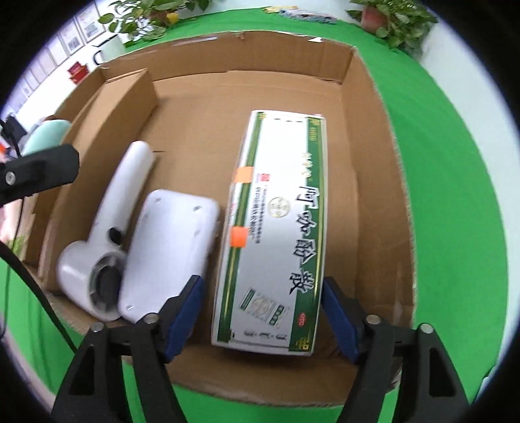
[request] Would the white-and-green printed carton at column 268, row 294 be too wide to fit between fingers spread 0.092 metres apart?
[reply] No
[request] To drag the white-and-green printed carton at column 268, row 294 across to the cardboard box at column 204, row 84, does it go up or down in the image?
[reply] Up
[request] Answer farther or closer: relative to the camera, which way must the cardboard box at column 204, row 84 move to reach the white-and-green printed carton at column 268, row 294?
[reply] Closer
